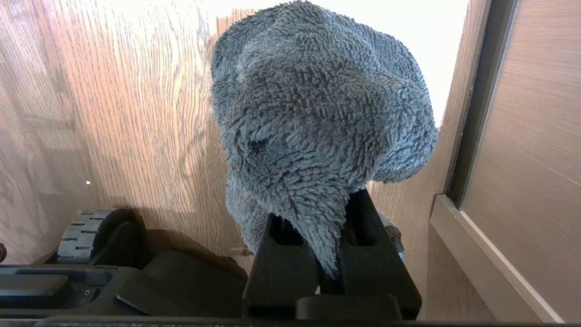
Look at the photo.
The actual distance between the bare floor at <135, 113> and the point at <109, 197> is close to one hundred seventy-six millimetres.
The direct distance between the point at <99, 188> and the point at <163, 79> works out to two hundred forty-one millimetres.
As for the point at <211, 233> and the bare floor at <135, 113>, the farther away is the point at <211, 233>.
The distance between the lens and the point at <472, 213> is four hundred eighteen millimetres.
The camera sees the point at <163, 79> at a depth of four hundred thirty-nine millimetres.
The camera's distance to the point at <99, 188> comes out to five hundred eighteen millimetres.
